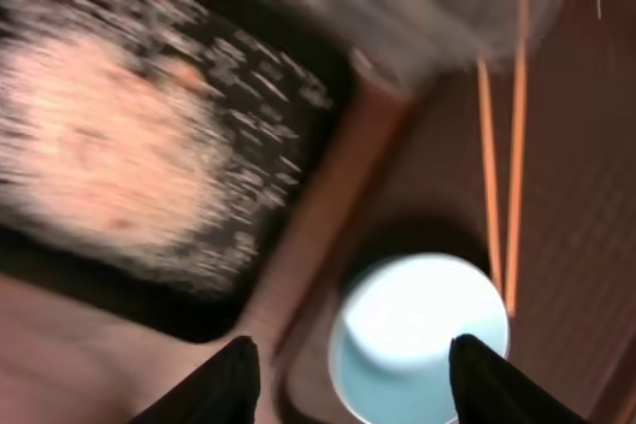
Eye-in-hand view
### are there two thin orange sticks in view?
Yes, two thin orange sticks are near the top right.

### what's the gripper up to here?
It looks to be picking up or placing a light blue round cup or bowl, with its fingers open around it.

### What forward distance along the gripper's axis separates the fingertips from the bowl @ [414, 325] in cm? Reply in plain English.
To be level with the bowl @ [414, 325], the gripper must still advance 15.5 centimetres.

### need to line the fingers up with the bowl @ [414, 325], which way, left or right? Reply in plain English.
To line up with the bowl @ [414, 325], the gripper must shift right.

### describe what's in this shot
A blurry view past two black gripper fingers shows a light blue round cup or bowl on a dark brown surface, two thin orange sticks, and a black tray holding a pale pile with white bits scattered around it.

